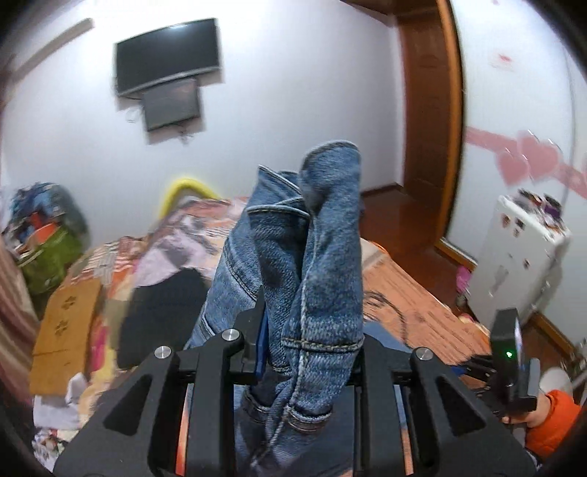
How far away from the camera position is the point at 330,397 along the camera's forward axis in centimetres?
6.8

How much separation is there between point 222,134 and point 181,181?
442 mm

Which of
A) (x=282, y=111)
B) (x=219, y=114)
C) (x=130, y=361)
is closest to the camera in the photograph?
(x=130, y=361)

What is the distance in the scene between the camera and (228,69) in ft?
3.925

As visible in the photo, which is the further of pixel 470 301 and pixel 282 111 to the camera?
pixel 282 111

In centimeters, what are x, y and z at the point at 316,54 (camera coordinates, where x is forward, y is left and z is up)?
(136.3, -17.6, 145.9)

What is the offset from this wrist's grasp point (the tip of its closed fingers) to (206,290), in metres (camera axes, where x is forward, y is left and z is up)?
(0.329, 0.195, -0.084)

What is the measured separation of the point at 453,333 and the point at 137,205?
1.835 meters

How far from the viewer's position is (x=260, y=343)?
79 mm

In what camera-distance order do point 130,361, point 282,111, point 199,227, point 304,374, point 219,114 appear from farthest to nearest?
1. point 282,111
2. point 219,114
3. point 199,227
4. point 130,361
5. point 304,374

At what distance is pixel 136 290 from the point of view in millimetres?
472

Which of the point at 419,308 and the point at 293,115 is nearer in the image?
the point at 419,308

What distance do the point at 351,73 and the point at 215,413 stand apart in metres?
2.169

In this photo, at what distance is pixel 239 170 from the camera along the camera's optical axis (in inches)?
63.04

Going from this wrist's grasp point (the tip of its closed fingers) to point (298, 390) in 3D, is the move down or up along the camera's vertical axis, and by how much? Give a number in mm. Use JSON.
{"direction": "down", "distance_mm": 22}

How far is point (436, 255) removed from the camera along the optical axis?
52.47 inches

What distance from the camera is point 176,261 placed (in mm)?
636

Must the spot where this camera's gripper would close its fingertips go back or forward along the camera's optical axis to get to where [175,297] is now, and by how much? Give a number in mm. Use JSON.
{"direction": "forward", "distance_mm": 317}

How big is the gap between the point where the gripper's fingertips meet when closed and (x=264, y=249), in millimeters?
47

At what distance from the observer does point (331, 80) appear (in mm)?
1521

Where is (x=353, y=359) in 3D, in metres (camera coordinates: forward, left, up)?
(0.070, -0.021, -0.044)

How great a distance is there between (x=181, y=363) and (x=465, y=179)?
58.29 inches

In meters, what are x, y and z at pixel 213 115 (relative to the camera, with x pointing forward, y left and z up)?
(1.327, 0.563, 0.840)

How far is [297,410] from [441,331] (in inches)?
16.42

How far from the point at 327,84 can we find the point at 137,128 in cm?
148.3

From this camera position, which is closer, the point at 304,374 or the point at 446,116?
the point at 304,374

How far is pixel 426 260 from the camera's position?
1.303m
